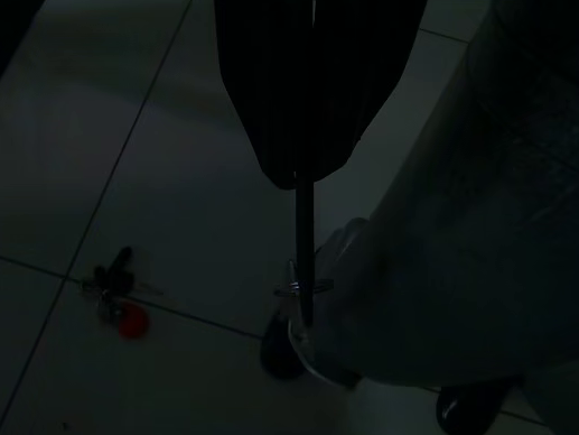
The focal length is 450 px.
* **point x=37, y=295 depth from viewpoint:** 55.0 cm
* **distance from point x=21, y=394 to point x=146, y=104:** 43.5 cm
* **point x=223, y=334 vs point x=36, y=35 nearer camera:** point x=223, y=334
* **point x=146, y=104 distance to camera:** 67.4 cm
* **lens-to-point x=510, y=420 distance:** 57.4 cm
